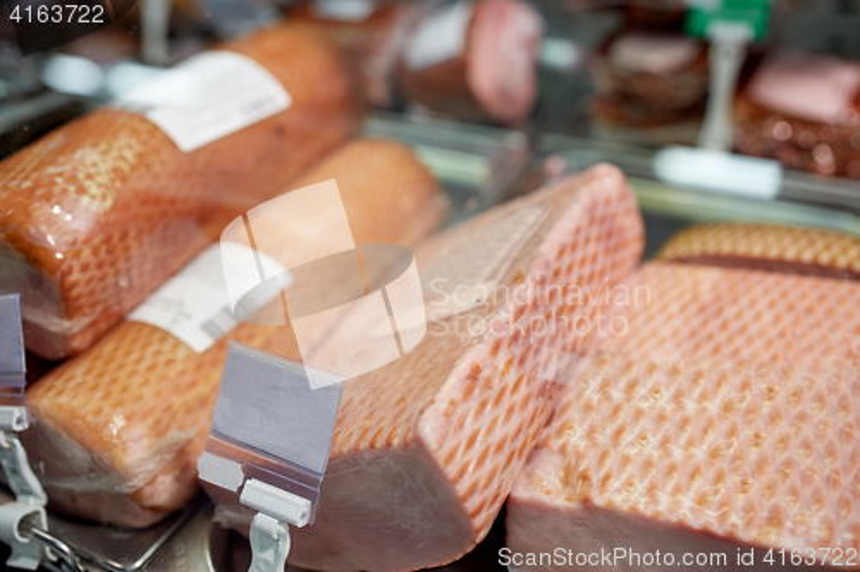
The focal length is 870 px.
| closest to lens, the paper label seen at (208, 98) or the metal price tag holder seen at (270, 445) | The metal price tag holder. |
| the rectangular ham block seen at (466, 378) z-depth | 0.376m. |
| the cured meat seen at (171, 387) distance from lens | 0.444m. |
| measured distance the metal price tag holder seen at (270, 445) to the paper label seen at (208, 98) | 0.247m. |
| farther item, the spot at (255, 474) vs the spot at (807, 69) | The spot at (807, 69). |
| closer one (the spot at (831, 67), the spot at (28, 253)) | The spot at (28, 253). |
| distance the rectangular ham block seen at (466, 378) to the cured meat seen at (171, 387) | 0.164m. |
